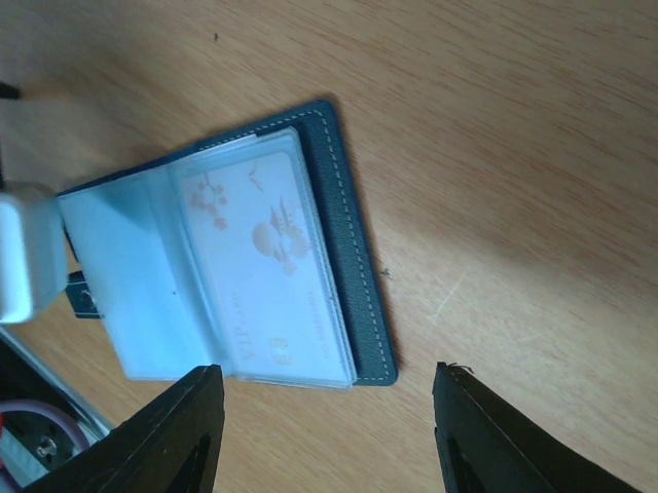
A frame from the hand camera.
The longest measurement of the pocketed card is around 10 cm.
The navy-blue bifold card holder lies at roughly 16 cm from the camera.
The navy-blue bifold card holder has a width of 10 cm.
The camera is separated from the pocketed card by 15 cm.
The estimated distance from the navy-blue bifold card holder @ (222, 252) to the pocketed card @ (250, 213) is 2 cm.
